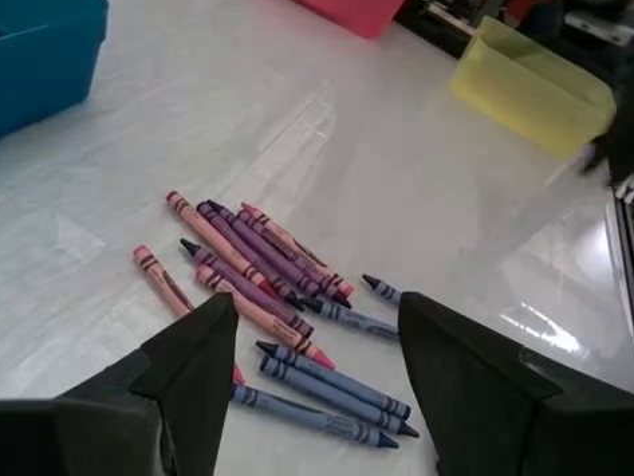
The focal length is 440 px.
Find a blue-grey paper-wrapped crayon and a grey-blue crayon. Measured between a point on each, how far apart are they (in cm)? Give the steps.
Blue-grey paper-wrapped crayon: pixel (280, 370), depth ≈ 21.7 cm
Grey-blue crayon: pixel (382, 288), depth ≈ 28.3 cm
Gap across the image ≈ 7.5 cm
Depth gap = 28.3 − 21.7 = 6.6 cm
Distance = √(gap across the image² + depth gap²) = √(7.5² + 6.6²) = 10.0 cm
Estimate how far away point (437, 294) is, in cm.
30.6
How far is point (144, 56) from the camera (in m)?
0.36
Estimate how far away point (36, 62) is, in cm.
23.9
